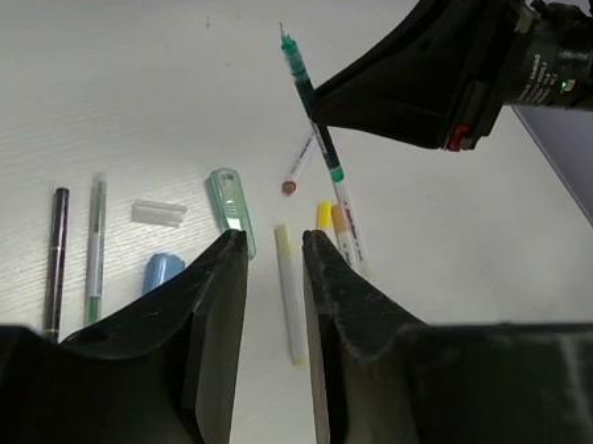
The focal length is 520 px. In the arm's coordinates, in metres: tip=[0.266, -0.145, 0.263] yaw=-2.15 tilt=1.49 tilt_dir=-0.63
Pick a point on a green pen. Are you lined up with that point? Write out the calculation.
Green pen: pixel (99, 184)
Where the gripper would land if lowered vertically: (102, 398)
Offset right in the picture ≈ -0.033 m
Offset up in the picture ≈ 0.154 m
Picture right, in the arm's axes = (cos(yaw), sin(yaw)) = (cos(-2.15), sin(-2.15)) = (-0.547, -0.837)
Picture up, in the arm's axes = (-sin(yaw), cos(yaw)) = (0.837, -0.547)
Move = offset right × picture right + offset up × picture up = -0.033 × (-0.547, -0.837) + 0.154 × (0.837, -0.547) = (0.147, -0.057) m
Goal = tip + move = (0.266, -0.145) + (0.147, -0.057) = (0.413, -0.202) m
Distance to move = √(0.147² + (-0.057)²) = 0.158 m
Lined up (within 0.02 m)? 0.158 ≥ 0.02, so no
